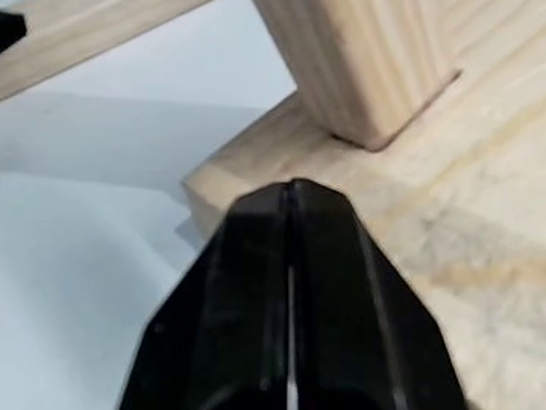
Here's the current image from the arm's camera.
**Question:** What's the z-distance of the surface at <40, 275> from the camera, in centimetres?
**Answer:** 15.0 centimetres

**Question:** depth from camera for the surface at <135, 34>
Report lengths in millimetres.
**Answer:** 243 millimetres

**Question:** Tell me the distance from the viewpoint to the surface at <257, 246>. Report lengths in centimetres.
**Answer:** 7.1 centimetres

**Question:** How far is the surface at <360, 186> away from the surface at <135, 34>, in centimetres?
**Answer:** 18.5 centimetres

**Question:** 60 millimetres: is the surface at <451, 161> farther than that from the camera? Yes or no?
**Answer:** yes

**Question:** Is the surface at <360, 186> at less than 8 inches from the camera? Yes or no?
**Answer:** yes

